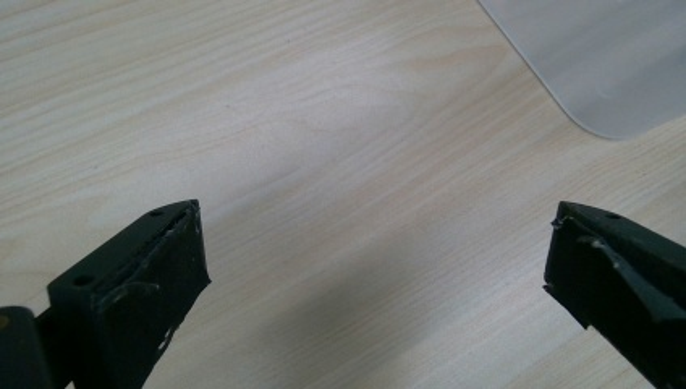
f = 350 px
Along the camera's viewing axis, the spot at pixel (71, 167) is 0.158 meters out.
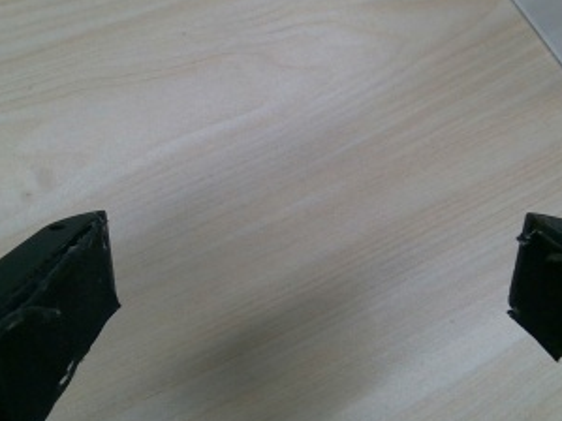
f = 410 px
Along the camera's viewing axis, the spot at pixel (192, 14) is 0.175 meters out.
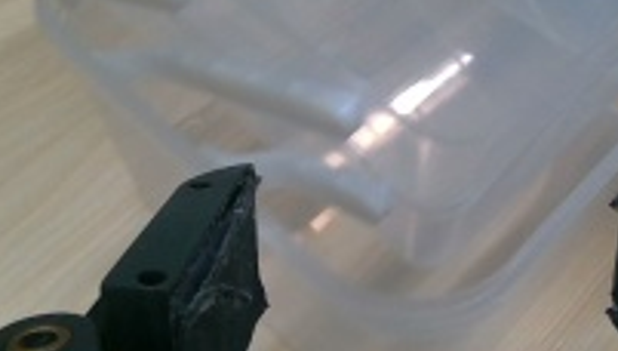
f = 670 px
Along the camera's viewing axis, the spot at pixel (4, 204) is 0.308 meters out.
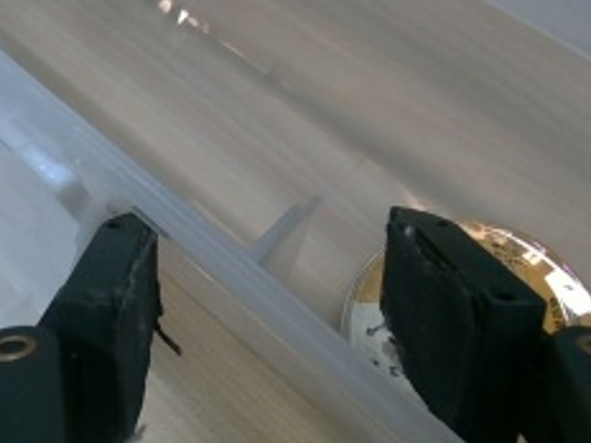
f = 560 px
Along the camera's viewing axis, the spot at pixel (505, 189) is 0.202 meters out.
